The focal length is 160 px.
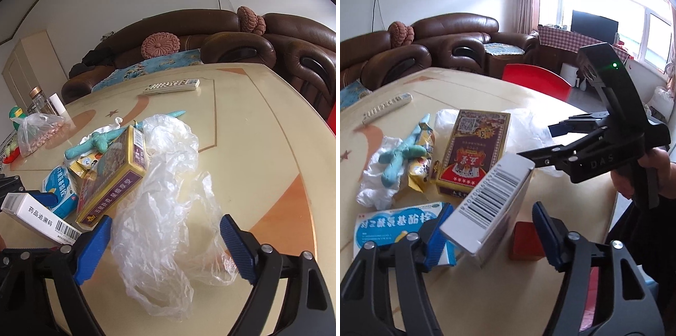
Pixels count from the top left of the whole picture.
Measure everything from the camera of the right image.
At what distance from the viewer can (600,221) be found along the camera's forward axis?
16.4 cm

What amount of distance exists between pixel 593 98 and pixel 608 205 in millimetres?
2045

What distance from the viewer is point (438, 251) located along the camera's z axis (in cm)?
7.9

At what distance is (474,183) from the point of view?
0.15 m

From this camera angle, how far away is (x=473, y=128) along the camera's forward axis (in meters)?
0.16

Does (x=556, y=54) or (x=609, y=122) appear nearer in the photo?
(x=609, y=122)

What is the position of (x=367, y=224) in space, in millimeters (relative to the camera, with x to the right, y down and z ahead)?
(-141, 59, 107)

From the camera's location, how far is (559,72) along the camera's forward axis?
1.91 metres

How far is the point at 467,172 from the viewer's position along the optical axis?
0.15 metres

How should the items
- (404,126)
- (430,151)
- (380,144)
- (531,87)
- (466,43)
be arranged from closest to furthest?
(430,151)
(380,144)
(404,126)
(531,87)
(466,43)

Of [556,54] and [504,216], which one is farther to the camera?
[556,54]

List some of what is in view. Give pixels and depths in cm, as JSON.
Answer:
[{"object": "white barcode box", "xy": [491, 199], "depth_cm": 7.4}, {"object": "yellow wrapper", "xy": [422, 168], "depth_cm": 15.2}, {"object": "round table", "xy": [468, 297], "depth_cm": 10.2}, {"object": "blue-white medicine box", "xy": [399, 227], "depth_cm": 11.3}, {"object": "red block", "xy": [525, 243], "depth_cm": 11.4}, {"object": "brown-gold card box", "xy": [476, 153], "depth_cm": 15.4}]

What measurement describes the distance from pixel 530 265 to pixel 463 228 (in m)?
0.10

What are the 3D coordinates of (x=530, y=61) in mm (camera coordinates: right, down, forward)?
(340, -1426, 1785)

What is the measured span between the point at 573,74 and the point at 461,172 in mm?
2219

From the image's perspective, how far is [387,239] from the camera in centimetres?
10.3

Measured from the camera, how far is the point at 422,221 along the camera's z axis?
0.398 ft

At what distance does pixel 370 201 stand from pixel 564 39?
2.35 meters
